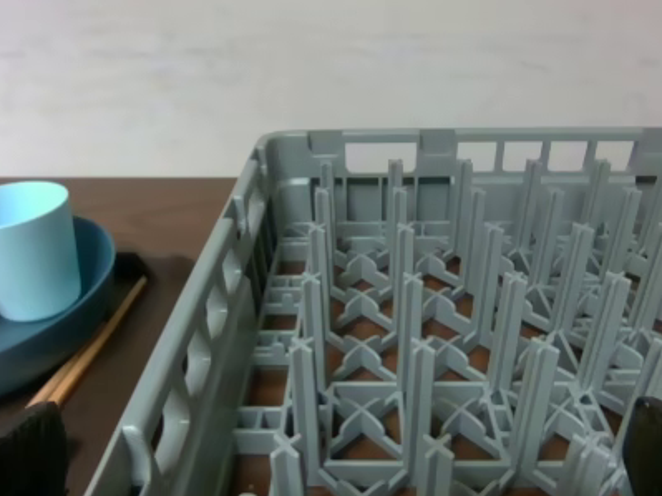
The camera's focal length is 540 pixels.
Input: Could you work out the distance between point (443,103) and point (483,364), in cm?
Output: 31.6
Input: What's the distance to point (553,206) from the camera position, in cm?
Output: 37.4
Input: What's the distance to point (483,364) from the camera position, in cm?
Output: 34.9
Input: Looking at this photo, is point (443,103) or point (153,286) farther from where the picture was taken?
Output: point (443,103)
